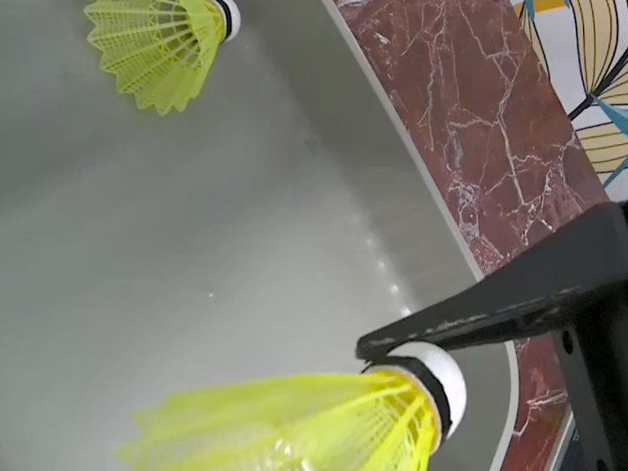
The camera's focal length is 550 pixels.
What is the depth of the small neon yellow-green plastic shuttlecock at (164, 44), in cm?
26.7
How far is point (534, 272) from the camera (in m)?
0.15
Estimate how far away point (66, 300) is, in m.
0.25
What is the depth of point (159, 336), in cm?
27.1
